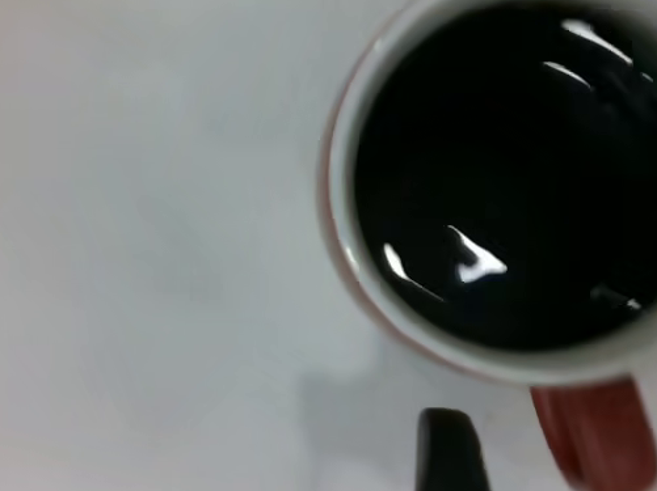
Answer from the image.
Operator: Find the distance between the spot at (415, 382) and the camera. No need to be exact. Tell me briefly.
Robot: Maybe 27 centimeters.
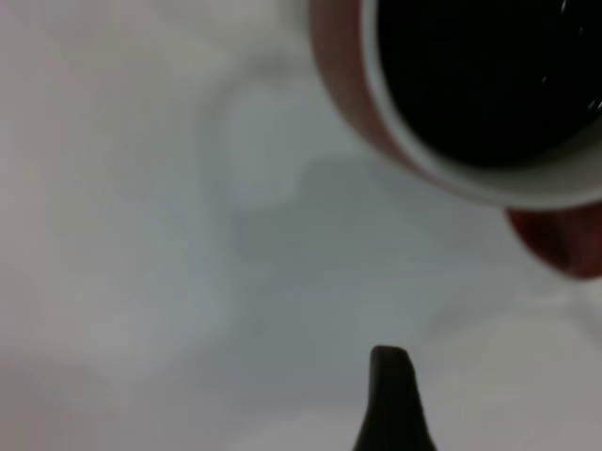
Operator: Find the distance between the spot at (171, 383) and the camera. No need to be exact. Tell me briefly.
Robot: Maybe 26 centimeters.
